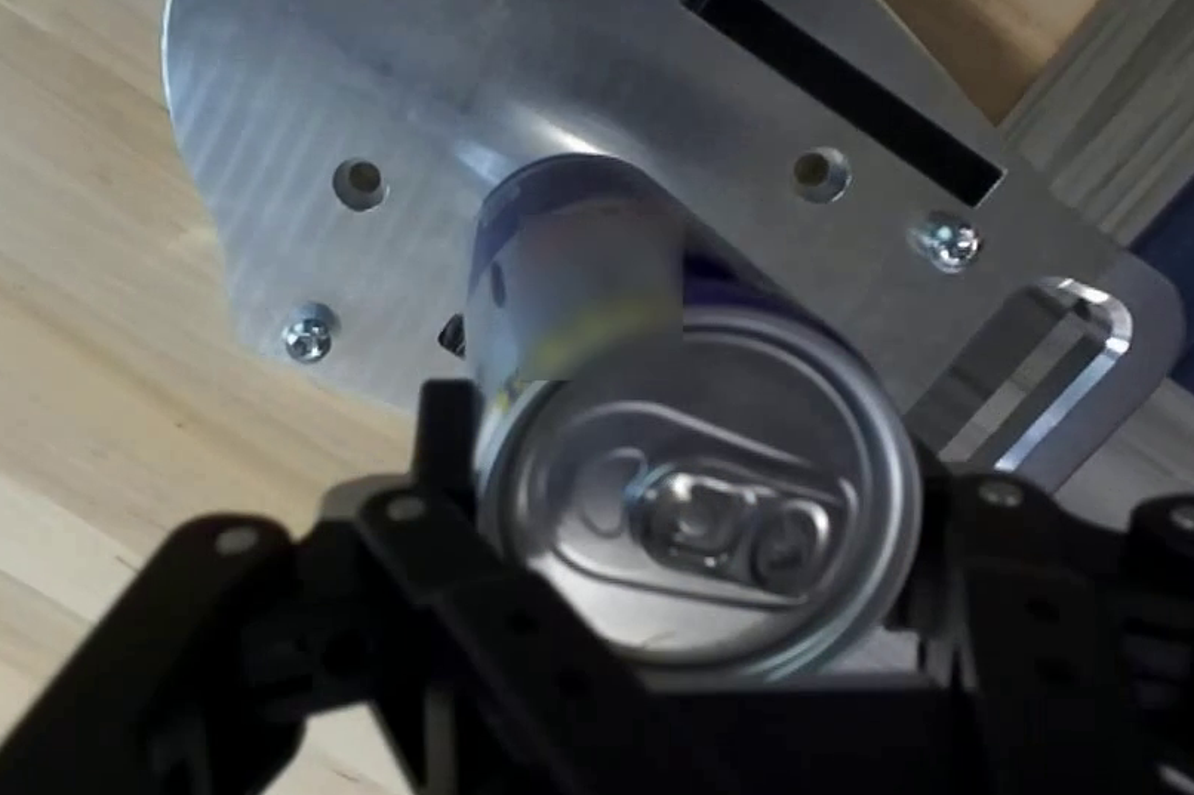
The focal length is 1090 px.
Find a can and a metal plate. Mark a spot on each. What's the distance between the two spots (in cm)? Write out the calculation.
Can: pixel (698, 459), depth ≈ 13.9 cm
Metal plate: pixel (348, 52), depth ≈ 28.8 cm
Gap in the image plane ≈ 10.8 cm
Depth gap = 28.8 - 13.9 = 14.9 cm
Straight-line distance = √(gap in the image plane² + depth gap²) = √(10.8² + 14.9²) = 18.4 cm
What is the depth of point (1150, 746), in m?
0.080
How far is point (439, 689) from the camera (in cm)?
10.4
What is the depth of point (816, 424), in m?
0.140
